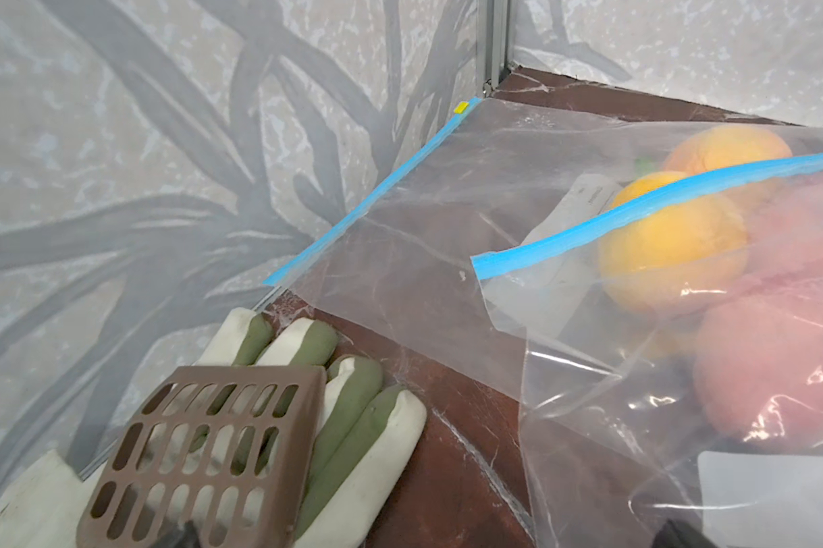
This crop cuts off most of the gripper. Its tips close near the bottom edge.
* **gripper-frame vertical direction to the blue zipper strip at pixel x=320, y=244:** down
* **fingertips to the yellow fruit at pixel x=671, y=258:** 189 millimeters
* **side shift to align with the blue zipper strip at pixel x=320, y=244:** left: 79 millimeters
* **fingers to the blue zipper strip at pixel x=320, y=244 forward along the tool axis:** 249 millimeters
